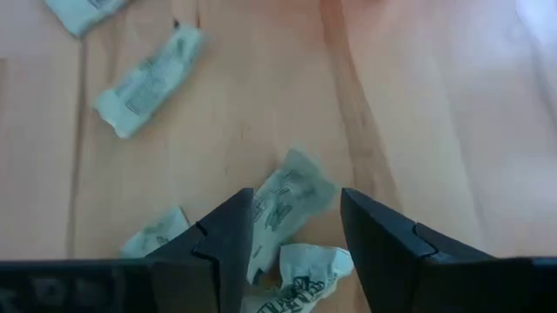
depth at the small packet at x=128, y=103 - 0.124 m
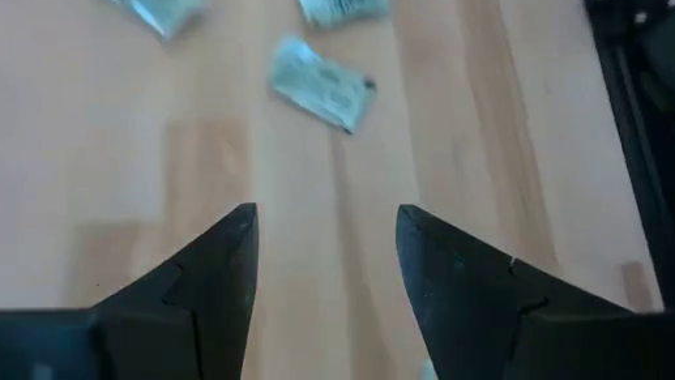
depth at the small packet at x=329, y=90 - 0.228 m
